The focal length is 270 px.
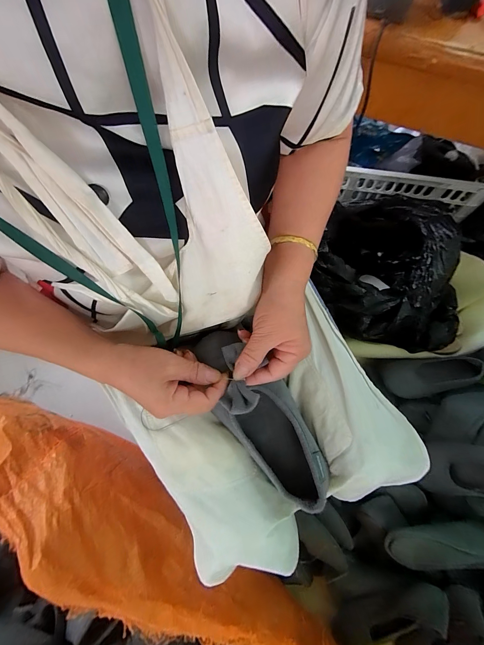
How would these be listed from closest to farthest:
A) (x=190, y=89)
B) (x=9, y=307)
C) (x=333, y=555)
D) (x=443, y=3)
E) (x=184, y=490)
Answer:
(x=190, y=89), (x=9, y=307), (x=184, y=490), (x=443, y=3), (x=333, y=555)

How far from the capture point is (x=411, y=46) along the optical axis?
391 millimetres

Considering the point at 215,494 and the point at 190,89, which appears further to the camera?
the point at 215,494

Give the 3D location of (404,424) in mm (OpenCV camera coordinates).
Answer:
(216, 135, 358)

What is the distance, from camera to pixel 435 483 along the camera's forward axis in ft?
1.83

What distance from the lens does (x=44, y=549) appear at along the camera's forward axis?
14.24 inches

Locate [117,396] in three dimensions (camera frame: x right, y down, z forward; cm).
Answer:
(-17.3, 10.2, 37.4)

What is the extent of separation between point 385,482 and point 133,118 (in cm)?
44.3

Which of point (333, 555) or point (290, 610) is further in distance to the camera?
point (333, 555)

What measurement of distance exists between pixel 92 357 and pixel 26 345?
0.07m

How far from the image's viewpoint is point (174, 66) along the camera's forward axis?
0.14 metres

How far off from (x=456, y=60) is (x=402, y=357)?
1.915 ft

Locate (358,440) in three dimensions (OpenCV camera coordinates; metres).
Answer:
(0.140, 0.142, 0.324)

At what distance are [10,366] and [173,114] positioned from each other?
1008 millimetres

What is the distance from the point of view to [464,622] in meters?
0.51

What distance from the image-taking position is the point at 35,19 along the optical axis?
11.3cm

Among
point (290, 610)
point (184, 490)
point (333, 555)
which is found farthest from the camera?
point (333, 555)

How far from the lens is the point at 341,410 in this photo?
0.34m

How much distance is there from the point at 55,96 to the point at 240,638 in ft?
1.99

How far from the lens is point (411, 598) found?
519mm

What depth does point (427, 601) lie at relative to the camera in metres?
0.51

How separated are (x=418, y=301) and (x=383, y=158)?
44.3 cm

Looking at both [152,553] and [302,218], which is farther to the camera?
[152,553]
